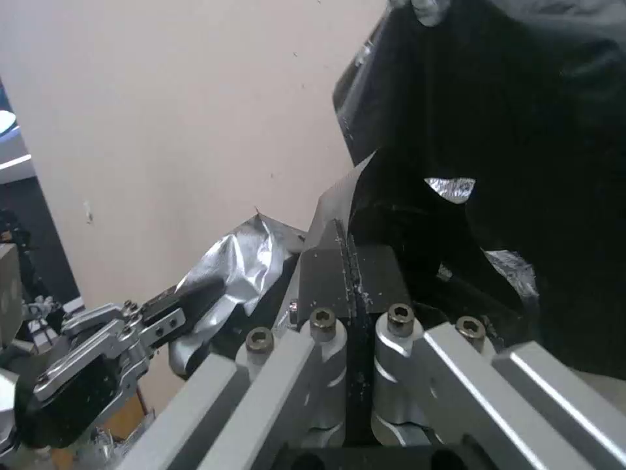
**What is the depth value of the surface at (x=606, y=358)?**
11.2 in

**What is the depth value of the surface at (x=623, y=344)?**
10.9 in

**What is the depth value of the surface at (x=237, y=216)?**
27.4 in

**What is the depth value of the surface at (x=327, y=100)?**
20.0 in

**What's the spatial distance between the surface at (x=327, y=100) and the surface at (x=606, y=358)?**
16.3 in

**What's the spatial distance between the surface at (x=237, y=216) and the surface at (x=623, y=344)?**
24.3 in

